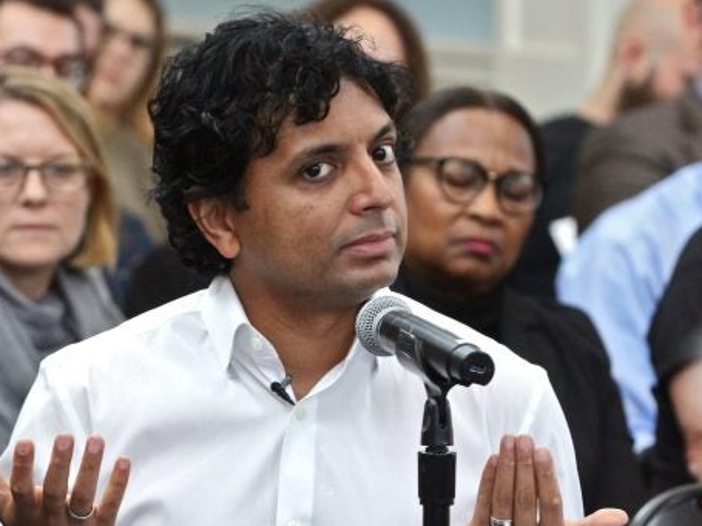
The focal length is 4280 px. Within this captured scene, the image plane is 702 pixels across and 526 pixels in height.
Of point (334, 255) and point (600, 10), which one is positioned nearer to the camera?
point (334, 255)

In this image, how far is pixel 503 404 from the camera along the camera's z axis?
602 cm

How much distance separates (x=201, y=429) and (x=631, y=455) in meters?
2.50

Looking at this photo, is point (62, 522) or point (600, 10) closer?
point (62, 522)

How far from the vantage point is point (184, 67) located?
6243 mm

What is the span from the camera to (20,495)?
17.1 feet

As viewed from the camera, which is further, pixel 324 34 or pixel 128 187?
pixel 128 187

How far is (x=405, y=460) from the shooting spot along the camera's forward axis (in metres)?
5.92

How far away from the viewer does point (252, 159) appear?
19.8 ft

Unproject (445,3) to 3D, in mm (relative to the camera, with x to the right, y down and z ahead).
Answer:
(391, -1078, 17825)

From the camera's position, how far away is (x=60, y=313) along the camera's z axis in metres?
8.76

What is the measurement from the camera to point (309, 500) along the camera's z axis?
19.2 feet

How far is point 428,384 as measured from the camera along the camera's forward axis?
4.89 meters

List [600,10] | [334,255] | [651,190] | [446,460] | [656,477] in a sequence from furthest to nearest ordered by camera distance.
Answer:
[600,10]
[651,190]
[656,477]
[334,255]
[446,460]

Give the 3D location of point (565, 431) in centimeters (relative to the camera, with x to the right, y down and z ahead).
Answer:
(30, 24, 609)

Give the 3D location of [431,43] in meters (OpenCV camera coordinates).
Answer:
(0.33, -0.90, 17.59)

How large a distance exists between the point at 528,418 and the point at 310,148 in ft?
1.63

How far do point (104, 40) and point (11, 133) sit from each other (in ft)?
11.7

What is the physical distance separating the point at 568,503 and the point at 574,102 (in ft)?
37.9

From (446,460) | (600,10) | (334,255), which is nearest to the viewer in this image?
(446,460)

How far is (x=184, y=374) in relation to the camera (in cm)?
599

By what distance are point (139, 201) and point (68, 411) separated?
554 centimetres

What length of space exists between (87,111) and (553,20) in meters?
8.71
